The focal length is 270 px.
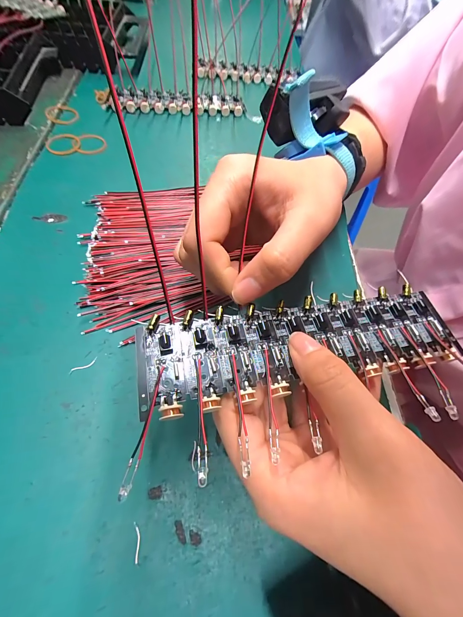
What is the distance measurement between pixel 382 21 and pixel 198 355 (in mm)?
670

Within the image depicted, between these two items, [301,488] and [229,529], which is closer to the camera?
[301,488]

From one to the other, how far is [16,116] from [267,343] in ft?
1.13

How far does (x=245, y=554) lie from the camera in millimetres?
137

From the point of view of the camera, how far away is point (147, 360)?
0.392 ft

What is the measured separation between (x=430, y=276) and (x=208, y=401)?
0.19 m

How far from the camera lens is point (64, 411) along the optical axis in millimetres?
160

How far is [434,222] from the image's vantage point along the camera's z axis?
188 mm

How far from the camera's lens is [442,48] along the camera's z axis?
196mm

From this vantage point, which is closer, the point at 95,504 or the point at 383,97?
the point at 95,504

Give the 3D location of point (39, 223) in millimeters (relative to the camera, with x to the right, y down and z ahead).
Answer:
(-160, -71, 226)

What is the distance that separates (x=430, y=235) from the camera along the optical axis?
0.19m

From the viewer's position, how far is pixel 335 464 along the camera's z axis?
0.326ft

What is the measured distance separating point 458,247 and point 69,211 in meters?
0.30

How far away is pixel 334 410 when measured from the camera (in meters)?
0.10

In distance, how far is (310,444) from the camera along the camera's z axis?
0.12m

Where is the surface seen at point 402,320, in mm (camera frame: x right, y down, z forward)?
(95, 7, 150)

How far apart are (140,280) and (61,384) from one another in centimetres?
8.3

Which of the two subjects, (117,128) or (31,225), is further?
(117,128)

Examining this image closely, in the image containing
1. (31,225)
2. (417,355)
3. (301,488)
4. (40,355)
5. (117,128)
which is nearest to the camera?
(301,488)

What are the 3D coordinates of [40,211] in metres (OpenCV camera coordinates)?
(-0.162, -0.082, 0.230)

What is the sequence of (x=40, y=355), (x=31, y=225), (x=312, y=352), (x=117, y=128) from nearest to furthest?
(x=312, y=352)
(x=40, y=355)
(x=31, y=225)
(x=117, y=128)

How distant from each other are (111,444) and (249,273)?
0.12 meters
